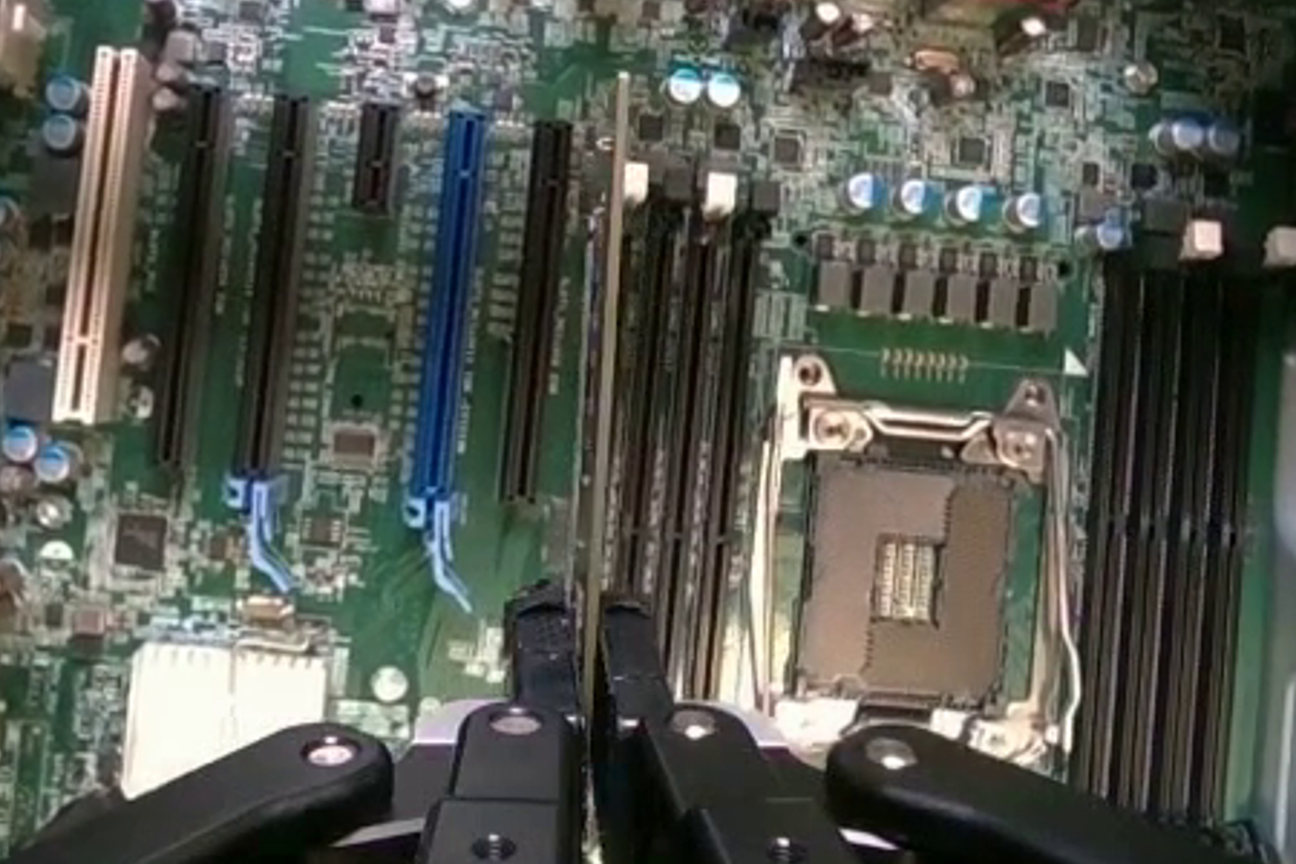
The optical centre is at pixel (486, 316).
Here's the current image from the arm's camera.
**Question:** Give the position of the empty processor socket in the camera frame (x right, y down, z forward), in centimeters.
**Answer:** (10.1, 6.0, 27.1)

